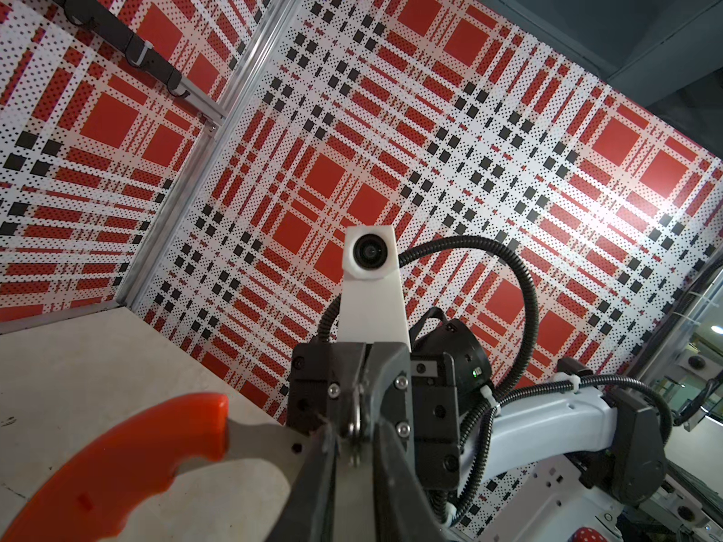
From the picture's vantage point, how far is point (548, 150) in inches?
25.18

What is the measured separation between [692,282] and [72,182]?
1.167 meters

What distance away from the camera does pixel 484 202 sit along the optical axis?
2.153ft

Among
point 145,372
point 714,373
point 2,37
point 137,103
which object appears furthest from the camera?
point 714,373

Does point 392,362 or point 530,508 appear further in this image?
point 530,508

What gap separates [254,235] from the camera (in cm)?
69.9

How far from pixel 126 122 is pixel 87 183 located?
0.117 m

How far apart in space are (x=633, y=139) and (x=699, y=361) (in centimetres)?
42.6

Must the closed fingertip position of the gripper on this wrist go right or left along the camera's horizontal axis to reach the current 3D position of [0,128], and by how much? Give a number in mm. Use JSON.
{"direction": "left", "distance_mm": 448}

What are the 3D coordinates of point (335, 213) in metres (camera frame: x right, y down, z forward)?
(-0.058, -0.121, 0.681)

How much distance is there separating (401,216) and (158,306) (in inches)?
24.20

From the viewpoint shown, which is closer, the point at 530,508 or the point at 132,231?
the point at 530,508

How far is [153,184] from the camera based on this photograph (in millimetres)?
619

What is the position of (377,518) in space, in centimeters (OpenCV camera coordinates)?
(0.4, 6.4, 8.6)

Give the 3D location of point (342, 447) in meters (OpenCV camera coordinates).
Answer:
(-0.007, 0.058, 0.108)

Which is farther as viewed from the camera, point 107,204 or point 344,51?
point 344,51

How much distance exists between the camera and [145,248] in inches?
27.11

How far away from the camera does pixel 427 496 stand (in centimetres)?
22.3

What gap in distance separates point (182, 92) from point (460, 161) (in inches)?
21.33

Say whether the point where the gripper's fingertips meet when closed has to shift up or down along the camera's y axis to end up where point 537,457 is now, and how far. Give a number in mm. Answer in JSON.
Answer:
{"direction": "down", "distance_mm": 123}

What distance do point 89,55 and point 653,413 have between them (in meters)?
0.785

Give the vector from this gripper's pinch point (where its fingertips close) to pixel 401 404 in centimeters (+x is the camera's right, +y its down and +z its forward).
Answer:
(2.3, 1.4, 6.3)

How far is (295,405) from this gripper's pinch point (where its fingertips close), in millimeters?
96

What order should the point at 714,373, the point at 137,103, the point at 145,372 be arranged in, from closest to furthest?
the point at 137,103
the point at 145,372
the point at 714,373

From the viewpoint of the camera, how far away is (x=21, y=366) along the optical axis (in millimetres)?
427

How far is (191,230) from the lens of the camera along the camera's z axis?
2.325 ft

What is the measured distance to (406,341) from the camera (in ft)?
0.684
